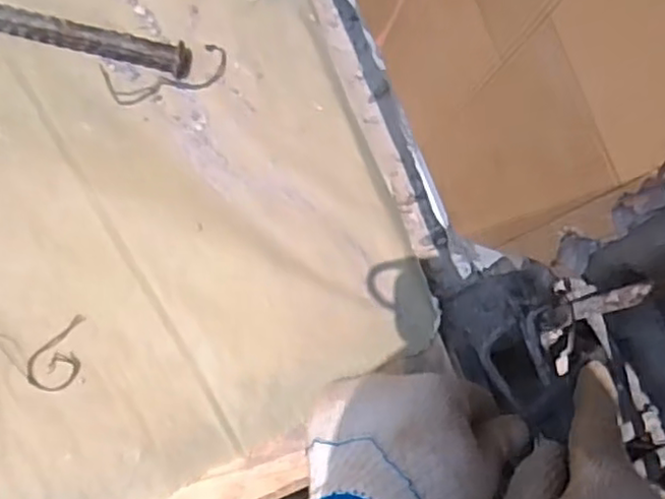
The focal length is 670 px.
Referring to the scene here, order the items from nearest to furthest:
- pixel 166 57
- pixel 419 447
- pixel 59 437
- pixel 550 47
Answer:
pixel 550 47 < pixel 419 447 < pixel 59 437 < pixel 166 57

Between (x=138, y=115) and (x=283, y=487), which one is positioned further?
(x=138, y=115)

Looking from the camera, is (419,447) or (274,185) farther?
(274,185)

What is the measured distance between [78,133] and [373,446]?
0.283 meters

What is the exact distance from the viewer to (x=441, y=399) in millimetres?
367

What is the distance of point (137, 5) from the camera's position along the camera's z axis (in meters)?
0.484

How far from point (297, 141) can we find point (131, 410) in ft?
0.703

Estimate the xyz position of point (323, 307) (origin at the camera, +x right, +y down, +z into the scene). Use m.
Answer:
(-0.006, 0.041, 0.452)

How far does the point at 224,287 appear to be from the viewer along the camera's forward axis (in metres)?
0.444

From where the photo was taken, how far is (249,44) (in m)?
0.488

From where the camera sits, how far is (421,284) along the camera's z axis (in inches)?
18.49

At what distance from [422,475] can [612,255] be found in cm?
15.6

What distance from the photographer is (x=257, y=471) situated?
0.421 meters

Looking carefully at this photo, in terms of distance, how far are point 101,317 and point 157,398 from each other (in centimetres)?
6.4

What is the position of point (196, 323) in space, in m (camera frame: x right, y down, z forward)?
(-0.090, 0.050, 0.435)

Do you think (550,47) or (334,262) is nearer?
(550,47)

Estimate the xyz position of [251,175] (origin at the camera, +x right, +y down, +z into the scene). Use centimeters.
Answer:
(-5.6, -4.8, 46.8)

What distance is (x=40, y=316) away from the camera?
1.385 ft

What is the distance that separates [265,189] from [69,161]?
13.0cm

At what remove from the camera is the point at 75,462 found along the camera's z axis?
0.404m

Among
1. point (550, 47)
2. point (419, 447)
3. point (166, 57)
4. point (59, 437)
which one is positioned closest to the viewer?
point (550, 47)

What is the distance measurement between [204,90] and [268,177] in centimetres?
7.4

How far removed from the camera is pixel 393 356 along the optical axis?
0.452m
